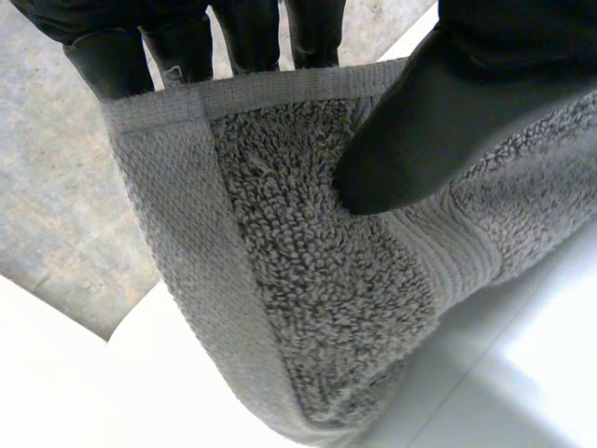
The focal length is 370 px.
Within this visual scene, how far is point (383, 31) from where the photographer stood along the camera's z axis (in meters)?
0.709

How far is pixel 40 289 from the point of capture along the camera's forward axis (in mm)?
577

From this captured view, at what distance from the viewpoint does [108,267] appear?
610 mm

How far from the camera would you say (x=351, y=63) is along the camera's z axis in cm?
69.8

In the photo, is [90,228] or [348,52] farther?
[348,52]

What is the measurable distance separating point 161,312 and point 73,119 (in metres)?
0.320

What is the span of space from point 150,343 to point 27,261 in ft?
0.838

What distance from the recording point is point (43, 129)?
21.16 inches

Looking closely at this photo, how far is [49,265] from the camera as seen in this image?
576mm

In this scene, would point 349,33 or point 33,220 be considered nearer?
point 33,220

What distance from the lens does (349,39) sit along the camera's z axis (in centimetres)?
68.5

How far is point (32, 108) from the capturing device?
52.7cm

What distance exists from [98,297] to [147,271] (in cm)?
8.9

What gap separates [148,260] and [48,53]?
34.2cm

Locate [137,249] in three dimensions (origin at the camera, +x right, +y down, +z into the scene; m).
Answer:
(-0.276, 0.038, 0.622)

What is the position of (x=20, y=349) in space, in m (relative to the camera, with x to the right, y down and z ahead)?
(-0.409, 0.179, 0.531)

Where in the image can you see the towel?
(309,280)
